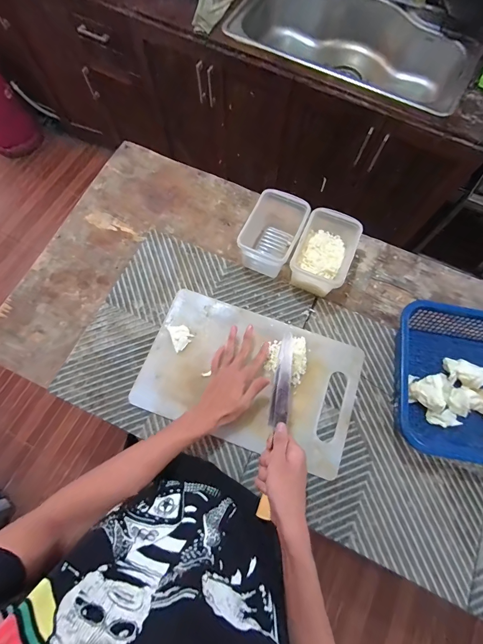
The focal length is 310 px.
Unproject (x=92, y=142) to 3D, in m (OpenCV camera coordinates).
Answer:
(-0.867, -1.045, 1.803)

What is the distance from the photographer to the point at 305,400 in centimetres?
57.5

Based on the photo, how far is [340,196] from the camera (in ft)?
4.302

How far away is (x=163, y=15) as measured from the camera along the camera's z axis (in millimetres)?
1110

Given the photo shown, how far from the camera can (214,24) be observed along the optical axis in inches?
42.07

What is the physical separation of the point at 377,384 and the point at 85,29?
1.683 meters

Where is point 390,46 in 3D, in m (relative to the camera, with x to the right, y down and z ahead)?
(0.563, -1.038, 1.167)

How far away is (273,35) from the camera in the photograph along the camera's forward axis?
1269 millimetres

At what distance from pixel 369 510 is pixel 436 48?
145.2cm

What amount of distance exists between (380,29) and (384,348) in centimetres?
129.5

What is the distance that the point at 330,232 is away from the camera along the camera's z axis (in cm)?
65.5

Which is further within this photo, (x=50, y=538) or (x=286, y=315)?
(x=286, y=315)

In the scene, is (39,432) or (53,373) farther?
(39,432)

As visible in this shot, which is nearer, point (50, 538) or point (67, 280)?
point (50, 538)

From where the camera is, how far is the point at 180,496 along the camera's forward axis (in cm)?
44.1

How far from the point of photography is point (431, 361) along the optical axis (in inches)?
23.84

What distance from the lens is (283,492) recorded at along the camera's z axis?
421 mm

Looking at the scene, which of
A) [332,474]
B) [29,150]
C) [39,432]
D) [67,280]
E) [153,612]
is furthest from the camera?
[29,150]

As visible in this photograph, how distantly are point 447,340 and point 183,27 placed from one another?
4.393ft

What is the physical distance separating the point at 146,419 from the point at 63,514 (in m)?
0.203

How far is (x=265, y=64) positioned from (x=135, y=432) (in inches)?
47.37

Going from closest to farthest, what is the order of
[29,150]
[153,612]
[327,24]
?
[153,612] < [327,24] < [29,150]

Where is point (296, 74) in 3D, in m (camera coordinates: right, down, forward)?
(0.181, -0.817, 1.021)
